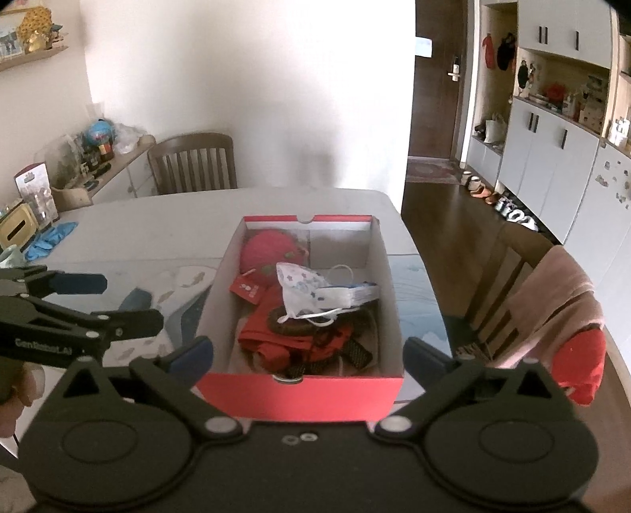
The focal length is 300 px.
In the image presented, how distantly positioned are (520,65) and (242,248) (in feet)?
8.293

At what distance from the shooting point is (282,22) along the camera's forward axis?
0.972 meters

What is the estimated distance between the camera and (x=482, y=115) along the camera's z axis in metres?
2.343

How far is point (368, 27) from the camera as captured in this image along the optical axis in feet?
3.226

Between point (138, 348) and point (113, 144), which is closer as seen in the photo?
point (138, 348)

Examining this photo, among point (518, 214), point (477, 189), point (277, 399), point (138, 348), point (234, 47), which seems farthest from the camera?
point (477, 189)

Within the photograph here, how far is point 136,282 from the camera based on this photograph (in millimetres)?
499

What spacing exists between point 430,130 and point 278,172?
2072mm

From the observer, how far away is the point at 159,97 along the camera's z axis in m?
1.145

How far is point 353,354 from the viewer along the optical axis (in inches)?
13.37

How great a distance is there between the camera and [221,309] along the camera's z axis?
0.355m

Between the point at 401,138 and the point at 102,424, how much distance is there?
4.928ft

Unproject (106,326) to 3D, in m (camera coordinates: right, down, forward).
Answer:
(-0.117, 0.037, 0.131)

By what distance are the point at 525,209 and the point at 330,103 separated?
5.812ft

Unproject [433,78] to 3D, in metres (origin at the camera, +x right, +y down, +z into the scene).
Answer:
(1.151, -1.768, 2.363)

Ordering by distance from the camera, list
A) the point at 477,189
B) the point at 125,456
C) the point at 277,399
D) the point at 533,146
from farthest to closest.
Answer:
the point at 477,189
the point at 533,146
the point at 277,399
the point at 125,456

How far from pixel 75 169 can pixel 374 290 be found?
4.360 feet

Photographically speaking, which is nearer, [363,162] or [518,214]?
[363,162]

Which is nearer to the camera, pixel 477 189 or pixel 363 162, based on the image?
pixel 363 162

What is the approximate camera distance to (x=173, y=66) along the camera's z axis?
1059mm

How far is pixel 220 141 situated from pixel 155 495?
4.519ft

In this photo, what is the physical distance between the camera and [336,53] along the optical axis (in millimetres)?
1071

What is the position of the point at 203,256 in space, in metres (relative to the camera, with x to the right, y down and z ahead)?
(-0.220, -0.003, 0.553)
